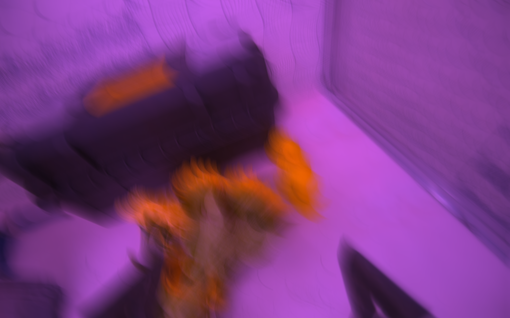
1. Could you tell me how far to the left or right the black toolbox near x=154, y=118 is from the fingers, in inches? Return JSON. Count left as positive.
{"left_in": 5.4}
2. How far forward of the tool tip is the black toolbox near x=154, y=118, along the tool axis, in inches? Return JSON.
{"value_in": 7.0}
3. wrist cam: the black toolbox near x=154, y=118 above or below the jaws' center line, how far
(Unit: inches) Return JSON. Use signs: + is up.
{"up_in": 0.8}
